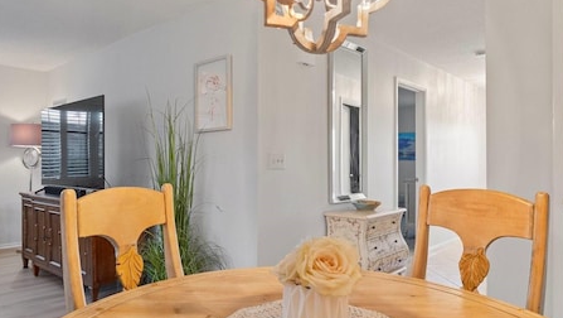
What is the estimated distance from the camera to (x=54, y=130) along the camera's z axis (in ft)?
13.5

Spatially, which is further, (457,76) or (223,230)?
(457,76)

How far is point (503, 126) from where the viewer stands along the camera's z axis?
7.57 ft

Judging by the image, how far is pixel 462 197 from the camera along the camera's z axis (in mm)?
1371

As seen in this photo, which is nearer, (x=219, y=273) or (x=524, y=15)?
(x=219, y=273)

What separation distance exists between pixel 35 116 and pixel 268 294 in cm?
552

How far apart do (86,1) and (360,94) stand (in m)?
2.34

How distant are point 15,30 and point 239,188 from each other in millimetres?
2722

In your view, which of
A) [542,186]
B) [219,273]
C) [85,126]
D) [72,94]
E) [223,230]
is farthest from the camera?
[72,94]

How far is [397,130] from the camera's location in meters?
4.44

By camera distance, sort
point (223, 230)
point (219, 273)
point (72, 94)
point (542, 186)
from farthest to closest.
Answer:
point (72, 94) → point (223, 230) → point (542, 186) → point (219, 273)

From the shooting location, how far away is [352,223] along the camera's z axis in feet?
10.5

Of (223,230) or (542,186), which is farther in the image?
(223,230)

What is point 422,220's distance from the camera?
1.44m

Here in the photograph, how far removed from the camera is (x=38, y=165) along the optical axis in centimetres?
546

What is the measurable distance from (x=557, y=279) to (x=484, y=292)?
1309 millimetres

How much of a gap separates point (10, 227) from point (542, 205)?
5912 mm

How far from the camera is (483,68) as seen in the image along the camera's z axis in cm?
518

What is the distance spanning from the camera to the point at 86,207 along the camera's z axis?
3.87 ft

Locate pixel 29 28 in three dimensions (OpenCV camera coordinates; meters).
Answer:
(-2.27, -1.17, 3.80)

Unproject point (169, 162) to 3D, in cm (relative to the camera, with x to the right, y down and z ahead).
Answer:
(-83, 3, 307)

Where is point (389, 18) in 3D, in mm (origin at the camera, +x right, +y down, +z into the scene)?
(885, -1144, 3497)

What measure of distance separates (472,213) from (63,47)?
4422mm
